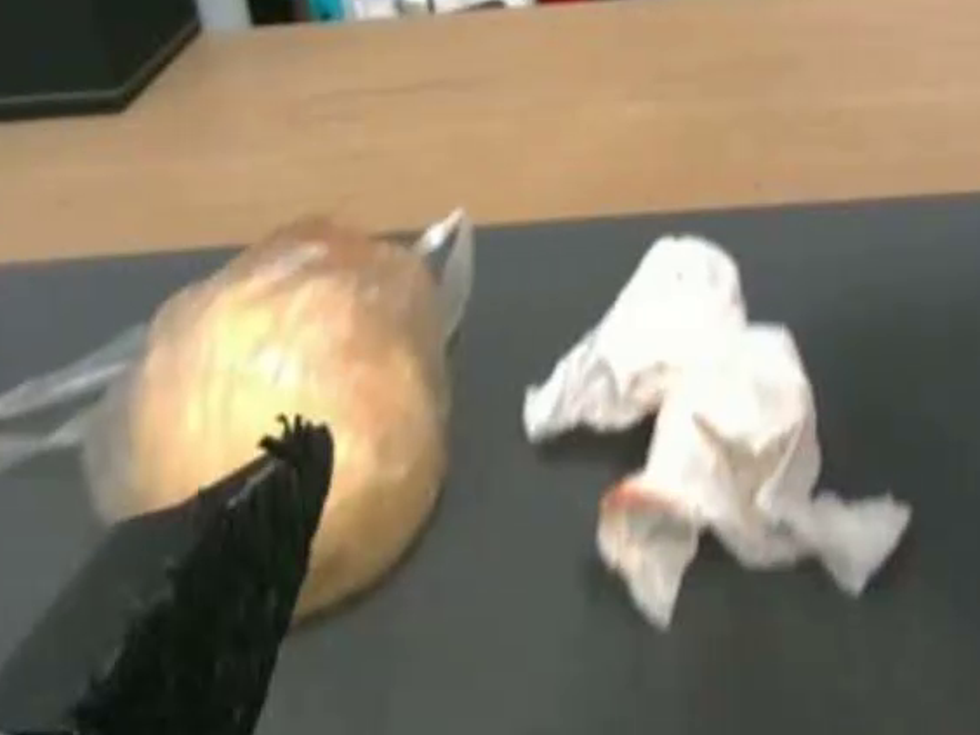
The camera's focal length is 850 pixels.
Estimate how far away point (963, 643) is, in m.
0.205
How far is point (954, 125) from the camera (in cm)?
40.2
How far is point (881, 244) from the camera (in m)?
0.327
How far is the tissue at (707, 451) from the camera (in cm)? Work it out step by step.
Real size ≈ 6.1 cm
Endpoints: (599, 525), (809, 383)
Size in pixels = √((809 - 599)² + (525 - 383)²) = 254 px
Distance = focal length × real size / size in pixels = 850 × 6.1 / 254 = 20.4 cm
